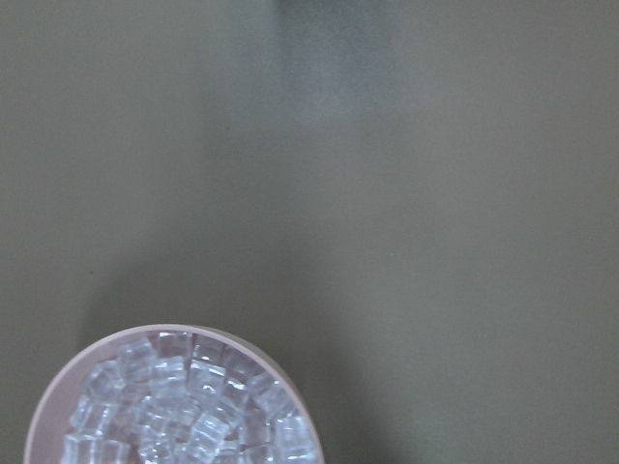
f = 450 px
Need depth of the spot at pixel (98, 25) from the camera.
394 millimetres
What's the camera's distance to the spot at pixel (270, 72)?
378 millimetres
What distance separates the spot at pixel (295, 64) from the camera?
375 millimetres
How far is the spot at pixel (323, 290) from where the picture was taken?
372 millimetres
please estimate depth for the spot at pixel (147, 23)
389 millimetres
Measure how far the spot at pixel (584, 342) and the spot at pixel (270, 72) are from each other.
335 millimetres
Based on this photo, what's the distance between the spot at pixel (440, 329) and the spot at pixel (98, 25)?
393 millimetres
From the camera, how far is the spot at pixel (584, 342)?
351 millimetres
